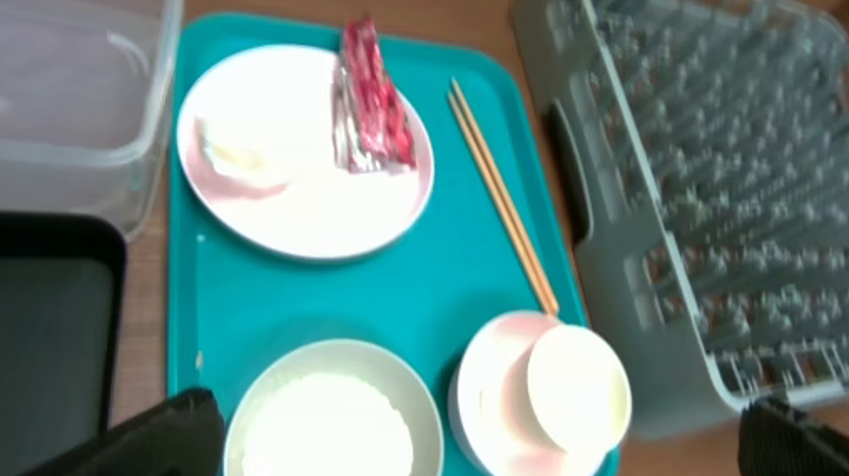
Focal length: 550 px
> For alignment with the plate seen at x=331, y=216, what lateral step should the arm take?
11.3 cm left
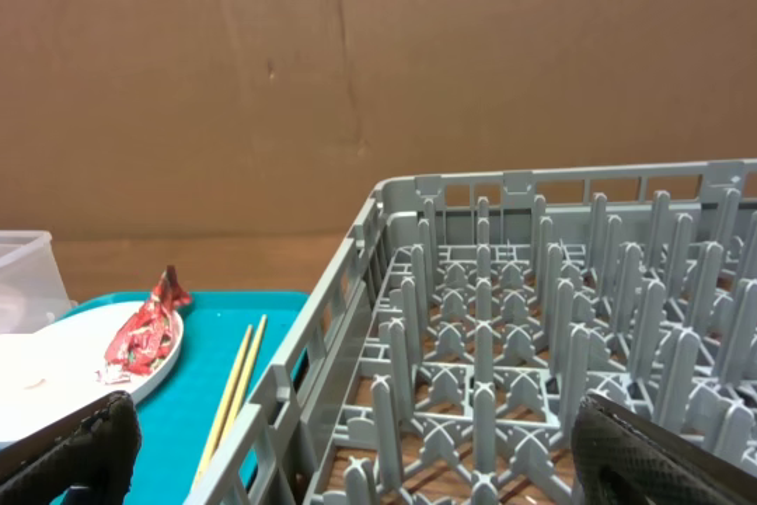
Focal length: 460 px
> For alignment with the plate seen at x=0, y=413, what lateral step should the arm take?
30.0 cm left
